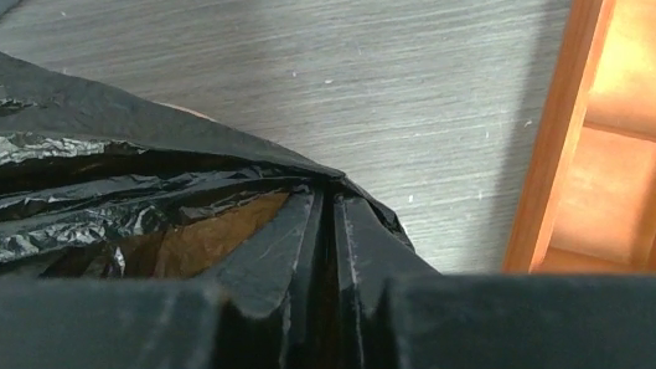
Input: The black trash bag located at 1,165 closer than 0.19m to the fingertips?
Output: Yep.
